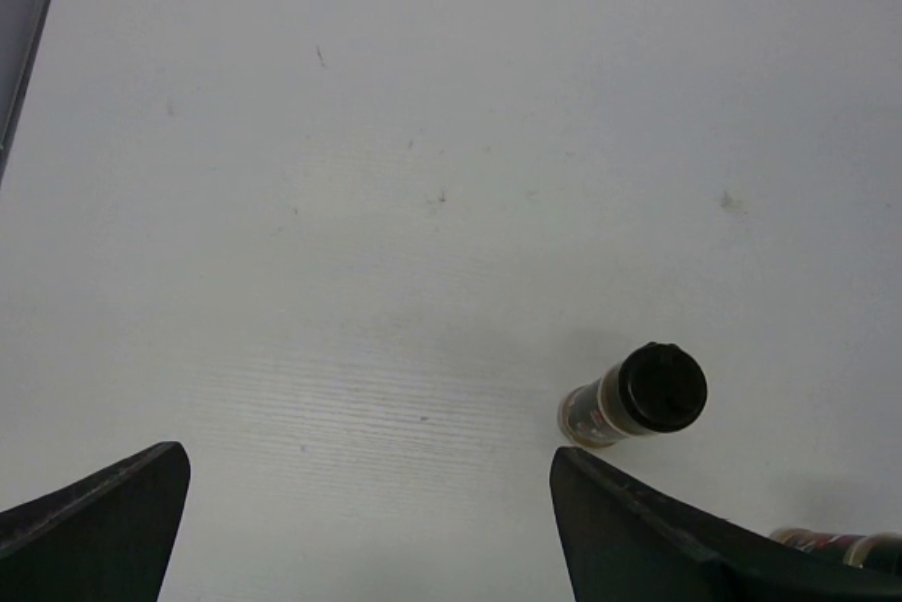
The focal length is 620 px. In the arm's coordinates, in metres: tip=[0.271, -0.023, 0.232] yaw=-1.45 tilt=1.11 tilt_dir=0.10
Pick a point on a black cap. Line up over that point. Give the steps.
Black cap: pixel (661, 385)
Spot straight below the gripper: (368, 502)
Gap right in the image ~ 0.130 m
Gap up in the image ~ 0.046 m
Image right, in the arm's axes = (cos(yaw), sin(yaw)) = (cos(-1.45), sin(-1.45)) = (0.121, -0.993)
Image up, in the arm's axes = (-sin(yaw), cos(yaw)) = (0.993, 0.121)
Move = gap right * image right + gap up * image up = 0.130 * (0.121, -0.993) + 0.046 * (0.993, 0.121) = (0.061, -0.124) m
Target = tip + move = (0.271, -0.023) + (0.061, -0.124) = (0.332, -0.147) m
Length of the move = sqrt(0.061**2 + (-0.124)**2) = 0.138 m
Lined up already (within 0.02 m)? 0.138 >= 0.02, so no
